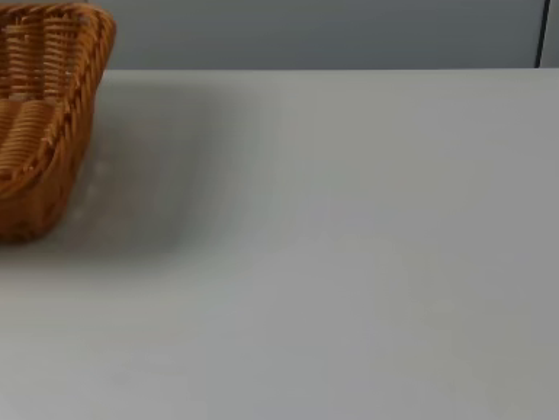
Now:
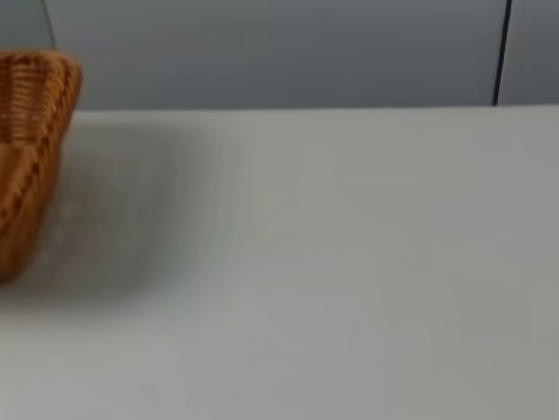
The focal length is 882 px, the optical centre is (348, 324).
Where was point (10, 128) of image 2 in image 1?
[43, 83]
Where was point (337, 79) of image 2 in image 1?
[375, 42]
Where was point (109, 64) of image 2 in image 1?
[142, 25]
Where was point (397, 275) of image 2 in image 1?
[438, 236]
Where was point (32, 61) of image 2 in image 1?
[65, 13]
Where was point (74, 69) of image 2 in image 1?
[108, 21]
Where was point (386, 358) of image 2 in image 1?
[428, 319]
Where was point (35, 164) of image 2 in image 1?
[67, 115]
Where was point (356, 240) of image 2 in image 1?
[396, 200]
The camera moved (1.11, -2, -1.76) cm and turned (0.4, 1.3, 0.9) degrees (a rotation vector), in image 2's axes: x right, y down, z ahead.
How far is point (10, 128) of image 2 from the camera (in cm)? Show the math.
Match in image 1: (43, 83)
Lens distortion: small
Without the rotation = (43, 83) rotated by (-0.4, -1.3, -0.9) degrees = (17, 93)
Shift in y = 93 - 128 = -35 px
Pixels from centre = 93 - 324 = -231 px
Depth = (focal length × move down - pixels from centre × move ahead) / shift = (882 × (-2) - (-231) × (-1.76)) / (-35) = (-1764 - 406.56) / (-35) = -2170.56 / (-35) = 62.0 cm
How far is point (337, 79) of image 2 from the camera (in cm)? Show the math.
Match in image 1: (375, 42)
Lens distortion: small
Without the rotation = (375, 42) rotated by (-0.4, -1.3, -0.9) degrees = (351, 49)
Shift in y = 49 - 79 = -30 px
Pixels from centre = 49 - 324 = -275 px
Depth = (focal length × move down - pixels from centre × move ahead) / shift = (882 × (-2) - (-275) × (-1.76)) / (-30) = (-1764 - 484) / (-30) = -2248 / (-30) = 74.9 cm
